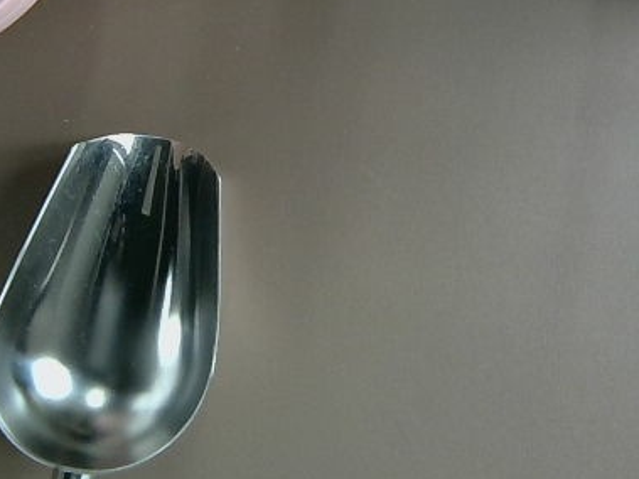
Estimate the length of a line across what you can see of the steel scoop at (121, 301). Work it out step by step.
Actual size: about 14.6 cm
Edge pixels: (49, 465), (189, 152)
Size in the image = sqrt((189 - 49)^2 + (465 - 152)^2) = 343 px
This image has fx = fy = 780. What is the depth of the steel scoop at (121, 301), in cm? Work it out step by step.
Distance from the camera = focal length * actual size / size in the image = 780 * 14.6 / 343 = 33.2 cm
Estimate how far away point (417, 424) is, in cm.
37.0
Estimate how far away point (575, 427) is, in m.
0.37
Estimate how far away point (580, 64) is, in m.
0.38
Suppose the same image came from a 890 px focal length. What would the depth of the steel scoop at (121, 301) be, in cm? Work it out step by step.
Distance from the camera = focal length * actual size / size in the image = 890 * 14.6 / 343 = 37.9 cm
